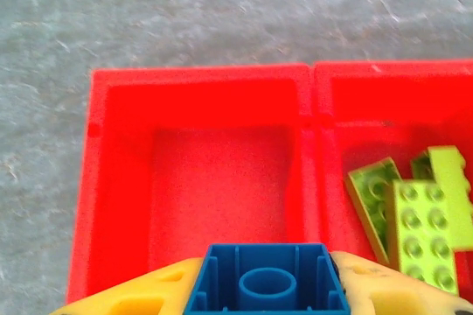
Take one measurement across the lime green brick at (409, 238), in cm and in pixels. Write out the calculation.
True span ≈ 3.5 cm
Opposite edges: (387, 241), (449, 234)
Span in the image = √((449 − 387)² + (241 − 234)²) = 62 px
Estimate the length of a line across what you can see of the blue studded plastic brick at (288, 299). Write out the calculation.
True span ≈ 3.1 cm
Opposite edges: (189, 299), (345, 299)
Span in the image = 345 − 189 = 156 px
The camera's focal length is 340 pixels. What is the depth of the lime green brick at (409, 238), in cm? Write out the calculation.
Distance = focal length × true span / span in the image = 340 × 3.5 / 62 = 19.2 cm
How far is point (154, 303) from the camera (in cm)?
7.1
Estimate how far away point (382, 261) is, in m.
0.221
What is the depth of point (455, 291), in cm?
19.1
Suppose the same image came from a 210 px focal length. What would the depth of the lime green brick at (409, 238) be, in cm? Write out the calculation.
Distance = focal length × true span / span in the image = 210 × 3.5 / 62 = 11.9 cm
